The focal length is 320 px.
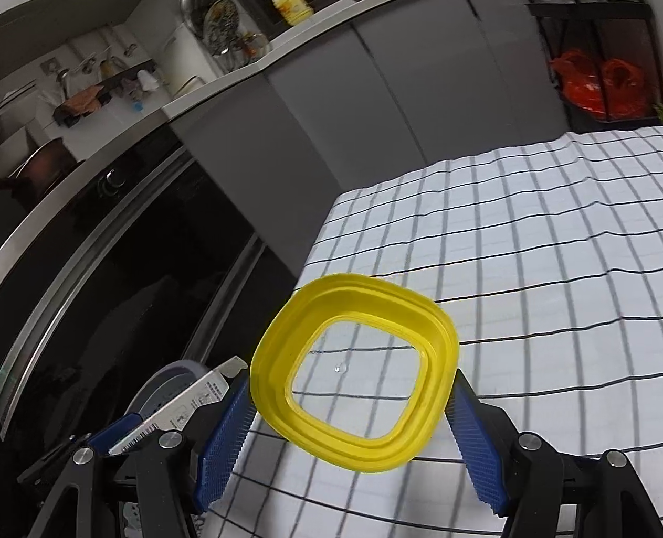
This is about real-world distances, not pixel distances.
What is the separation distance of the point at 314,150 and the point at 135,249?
2.604ft

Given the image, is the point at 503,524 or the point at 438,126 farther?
the point at 438,126

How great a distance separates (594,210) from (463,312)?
0.585 feet

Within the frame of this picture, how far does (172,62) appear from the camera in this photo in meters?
1.138

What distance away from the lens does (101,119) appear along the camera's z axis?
92.0 cm

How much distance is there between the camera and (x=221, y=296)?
2.280 ft

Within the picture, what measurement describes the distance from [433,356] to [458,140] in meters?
1.066

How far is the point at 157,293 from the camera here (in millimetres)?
562

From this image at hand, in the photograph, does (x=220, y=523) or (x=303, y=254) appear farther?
(x=303, y=254)

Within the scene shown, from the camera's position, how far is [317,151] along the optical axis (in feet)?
3.831

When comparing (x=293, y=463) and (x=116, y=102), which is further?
(x=116, y=102)

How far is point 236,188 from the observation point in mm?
796

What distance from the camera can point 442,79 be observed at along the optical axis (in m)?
0.843

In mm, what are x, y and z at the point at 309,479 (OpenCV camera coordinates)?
(-20, 165, 214)

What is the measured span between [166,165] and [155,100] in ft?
2.906

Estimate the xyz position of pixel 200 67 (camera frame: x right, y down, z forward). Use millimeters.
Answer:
(-592, -917, 1151)

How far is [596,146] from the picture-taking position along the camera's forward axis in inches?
11.59

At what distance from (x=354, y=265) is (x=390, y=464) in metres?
0.309

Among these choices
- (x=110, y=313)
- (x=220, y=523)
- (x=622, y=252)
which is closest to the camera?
(x=622, y=252)

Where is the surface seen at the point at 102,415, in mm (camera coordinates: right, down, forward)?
(-405, 238, 411)

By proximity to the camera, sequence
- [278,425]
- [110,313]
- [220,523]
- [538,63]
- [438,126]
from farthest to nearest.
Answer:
[438,126] → [538,63] → [110,313] → [220,523] → [278,425]

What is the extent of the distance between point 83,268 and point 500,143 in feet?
3.909

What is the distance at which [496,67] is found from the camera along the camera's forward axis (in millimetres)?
748
